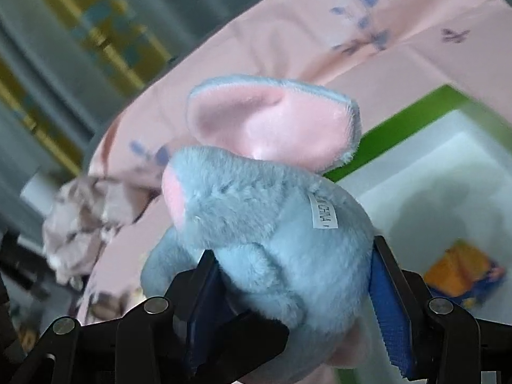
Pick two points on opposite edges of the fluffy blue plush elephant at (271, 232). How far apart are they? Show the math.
Actual span ≈ 6.8 cm
Opposite edges: (173, 224), (372, 241)
Span in pixels = √((372 − 173)² + (241 − 224)²) = 200 px
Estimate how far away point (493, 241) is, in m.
0.240
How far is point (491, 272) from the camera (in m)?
0.199
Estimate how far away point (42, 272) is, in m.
1.101
